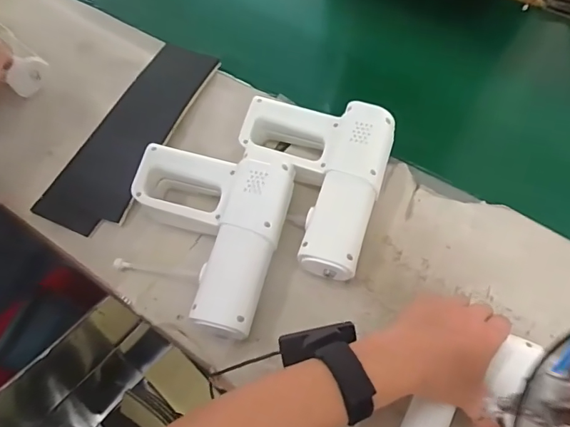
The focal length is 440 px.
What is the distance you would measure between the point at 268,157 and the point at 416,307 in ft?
0.79

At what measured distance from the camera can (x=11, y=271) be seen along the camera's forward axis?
0.78m

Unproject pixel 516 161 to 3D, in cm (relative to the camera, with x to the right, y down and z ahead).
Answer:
(43.2, -9.4, 81.2)

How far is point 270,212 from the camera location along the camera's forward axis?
495 millimetres

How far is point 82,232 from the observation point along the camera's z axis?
0.56m

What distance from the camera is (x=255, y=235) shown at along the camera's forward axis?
0.48 meters

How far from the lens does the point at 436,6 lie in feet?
2.60

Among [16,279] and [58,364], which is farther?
[58,364]

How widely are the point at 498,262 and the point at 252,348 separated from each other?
0.29 m

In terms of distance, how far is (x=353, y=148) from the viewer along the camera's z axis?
0.51 meters

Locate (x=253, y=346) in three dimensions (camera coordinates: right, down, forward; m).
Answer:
(-0.032, 0.144, 0.469)

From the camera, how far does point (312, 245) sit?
0.47m

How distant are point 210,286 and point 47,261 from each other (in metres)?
0.53

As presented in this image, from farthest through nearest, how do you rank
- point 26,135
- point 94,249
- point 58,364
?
point 58,364, point 26,135, point 94,249

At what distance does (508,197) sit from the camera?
31.90 inches

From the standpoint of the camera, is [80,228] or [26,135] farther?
[26,135]

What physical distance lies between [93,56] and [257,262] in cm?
46.2

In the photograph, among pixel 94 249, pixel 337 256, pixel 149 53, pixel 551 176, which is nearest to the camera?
pixel 337 256

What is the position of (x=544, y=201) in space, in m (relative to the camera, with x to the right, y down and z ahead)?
(0.471, -0.020, 0.784)

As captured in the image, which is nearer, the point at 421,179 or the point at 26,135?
the point at 421,179

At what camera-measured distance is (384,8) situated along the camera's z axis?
819mm

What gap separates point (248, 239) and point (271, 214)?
1.52 inches

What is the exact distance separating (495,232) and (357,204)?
0.16 m
